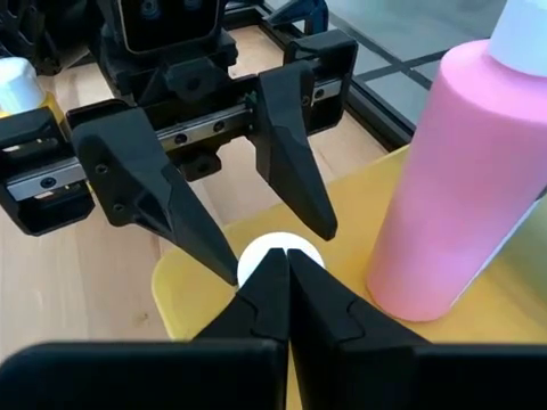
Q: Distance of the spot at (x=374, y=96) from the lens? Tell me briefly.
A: Close to 12.4 inches.
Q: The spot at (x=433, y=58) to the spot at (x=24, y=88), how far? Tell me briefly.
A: The distance is about 89.0 inches.
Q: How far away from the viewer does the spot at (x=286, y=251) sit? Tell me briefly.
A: Roughly 4.1 inches from the viewpoint.
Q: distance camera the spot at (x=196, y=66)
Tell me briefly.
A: Depth: 6.6 inches.
